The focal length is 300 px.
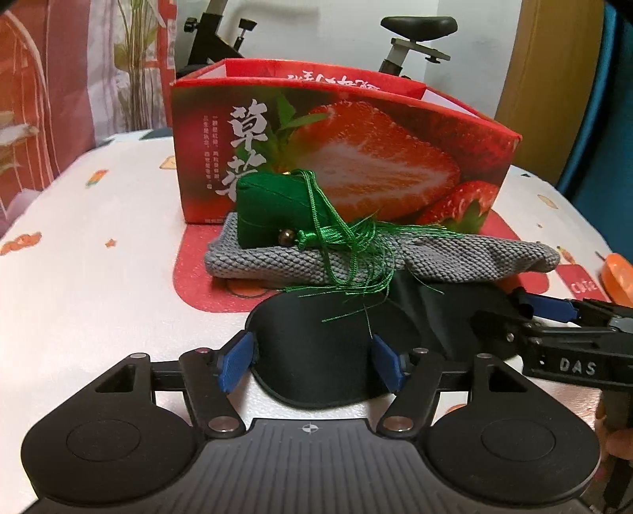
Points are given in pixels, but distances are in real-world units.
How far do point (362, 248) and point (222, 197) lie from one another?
12.1cm

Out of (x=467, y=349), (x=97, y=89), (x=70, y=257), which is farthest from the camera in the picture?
(x=97, y=89)

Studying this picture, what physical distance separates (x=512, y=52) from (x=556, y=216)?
478 millimetres

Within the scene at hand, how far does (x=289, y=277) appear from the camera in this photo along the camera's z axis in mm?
195

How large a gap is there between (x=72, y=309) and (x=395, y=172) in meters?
0.275

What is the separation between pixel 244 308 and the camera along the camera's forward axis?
0.191 m

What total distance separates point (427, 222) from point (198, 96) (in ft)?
0.740

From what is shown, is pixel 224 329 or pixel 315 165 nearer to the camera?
pixel 224 329

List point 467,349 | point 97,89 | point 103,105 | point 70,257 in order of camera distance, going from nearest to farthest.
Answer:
point 467,349
point 70,257
point 97,89
point 103,105

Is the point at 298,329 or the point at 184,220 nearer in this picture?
the point at 298,329

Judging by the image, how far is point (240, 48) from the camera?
872 mm

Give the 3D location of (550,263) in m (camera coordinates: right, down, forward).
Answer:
(0.193, -0.002, 0.180)

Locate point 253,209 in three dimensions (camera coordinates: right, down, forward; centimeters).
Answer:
(-3.6, -3.5, 18.2)

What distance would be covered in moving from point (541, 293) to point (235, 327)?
291 mm

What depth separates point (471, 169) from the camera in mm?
227

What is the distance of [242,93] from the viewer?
175 millimetres

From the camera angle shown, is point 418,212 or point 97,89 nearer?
point 418,212

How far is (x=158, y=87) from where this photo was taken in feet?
1.775

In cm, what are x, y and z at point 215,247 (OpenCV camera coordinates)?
(-6.5, -1.2, 19.5)

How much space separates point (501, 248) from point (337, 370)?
0.521 ft

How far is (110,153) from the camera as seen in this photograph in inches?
14.16

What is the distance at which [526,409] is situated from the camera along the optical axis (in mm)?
52

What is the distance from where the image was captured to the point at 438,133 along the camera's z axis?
0.204 m
